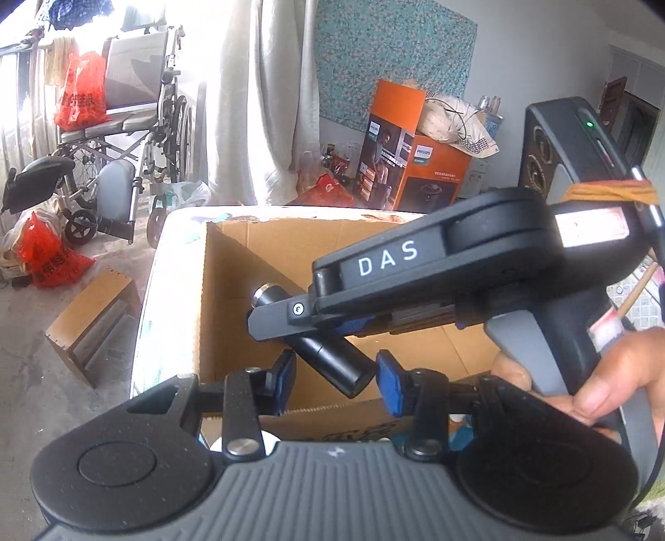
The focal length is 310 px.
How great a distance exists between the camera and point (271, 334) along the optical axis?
15.1 centimetres

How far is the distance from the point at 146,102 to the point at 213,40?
0.562m

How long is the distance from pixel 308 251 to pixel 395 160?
1288mm

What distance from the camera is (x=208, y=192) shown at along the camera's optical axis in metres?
1.221

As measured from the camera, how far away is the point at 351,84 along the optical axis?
171.7 centimetres

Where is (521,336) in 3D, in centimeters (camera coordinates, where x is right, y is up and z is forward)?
(7.3, -2.1, 10.6)

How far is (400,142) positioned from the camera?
140.9cm

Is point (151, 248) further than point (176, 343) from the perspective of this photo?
Yes

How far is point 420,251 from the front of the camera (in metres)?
0.083

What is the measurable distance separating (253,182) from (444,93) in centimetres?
165.1

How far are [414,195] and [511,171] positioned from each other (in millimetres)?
1779

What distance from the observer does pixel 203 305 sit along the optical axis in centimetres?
22.9

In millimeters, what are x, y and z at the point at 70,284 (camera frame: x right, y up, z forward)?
(-1026, -1, 878)

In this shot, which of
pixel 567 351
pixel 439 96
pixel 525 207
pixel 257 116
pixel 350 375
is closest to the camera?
pixel 525 207

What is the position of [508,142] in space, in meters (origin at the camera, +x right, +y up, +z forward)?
(1.590, 1.291, 2.314)

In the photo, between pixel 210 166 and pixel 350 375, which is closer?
pixel 350 375

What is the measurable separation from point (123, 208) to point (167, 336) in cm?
75.0

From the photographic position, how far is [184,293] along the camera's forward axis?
0.375 m

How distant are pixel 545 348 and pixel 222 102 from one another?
130.4 cm

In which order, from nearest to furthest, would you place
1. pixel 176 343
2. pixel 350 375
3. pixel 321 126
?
pixel 350 375 < pixel 176 343 < pixel 321 126

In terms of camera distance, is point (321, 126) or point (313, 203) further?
point (321, 126)

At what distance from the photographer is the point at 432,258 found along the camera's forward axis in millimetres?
82

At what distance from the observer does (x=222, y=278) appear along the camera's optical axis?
360 millimetres
